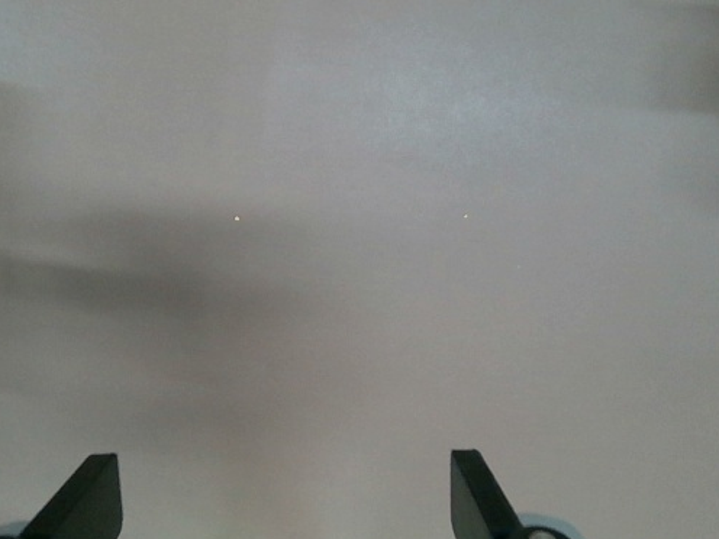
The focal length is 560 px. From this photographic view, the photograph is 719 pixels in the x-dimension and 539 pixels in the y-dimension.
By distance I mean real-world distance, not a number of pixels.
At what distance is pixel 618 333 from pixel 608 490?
199 mm

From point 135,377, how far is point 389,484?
32.9 cm

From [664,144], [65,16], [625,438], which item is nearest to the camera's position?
[65,16]

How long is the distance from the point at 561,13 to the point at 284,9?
0.28 m

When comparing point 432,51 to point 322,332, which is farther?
point 322,332

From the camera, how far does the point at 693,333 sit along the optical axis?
0.65m

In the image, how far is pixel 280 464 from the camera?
676 mm

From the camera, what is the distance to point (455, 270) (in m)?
0.62

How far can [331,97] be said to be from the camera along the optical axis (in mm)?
578

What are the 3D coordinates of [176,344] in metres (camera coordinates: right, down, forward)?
(-0.212, 0.086, 0.636)

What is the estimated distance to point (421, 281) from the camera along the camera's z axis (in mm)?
627

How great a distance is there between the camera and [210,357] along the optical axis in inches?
25.24

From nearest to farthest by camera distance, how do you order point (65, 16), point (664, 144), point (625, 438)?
point (65, 16)
point (664, 144)
point (625, 438)

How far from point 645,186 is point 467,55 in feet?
0.77

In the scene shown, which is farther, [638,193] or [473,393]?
[473,393]

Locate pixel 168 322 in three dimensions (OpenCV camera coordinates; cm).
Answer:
(-21.8, 6.0, 63.0)

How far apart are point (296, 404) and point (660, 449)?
0.43m

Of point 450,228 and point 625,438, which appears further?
point 625,438

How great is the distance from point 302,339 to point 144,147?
273 mm

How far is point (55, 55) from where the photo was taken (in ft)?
1.83

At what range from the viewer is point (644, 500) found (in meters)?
0.70

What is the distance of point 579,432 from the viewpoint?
2.215 feet

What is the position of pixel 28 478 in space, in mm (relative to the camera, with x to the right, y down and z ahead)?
(-412, 261, 673)
